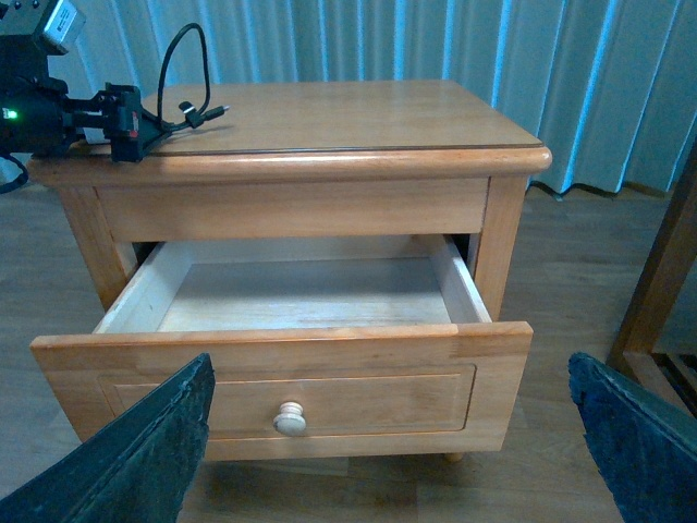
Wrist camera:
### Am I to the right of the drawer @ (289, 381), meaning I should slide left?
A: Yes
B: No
A

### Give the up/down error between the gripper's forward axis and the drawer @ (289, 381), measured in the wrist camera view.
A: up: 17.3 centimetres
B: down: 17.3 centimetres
B

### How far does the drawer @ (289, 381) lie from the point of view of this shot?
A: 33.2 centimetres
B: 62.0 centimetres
A

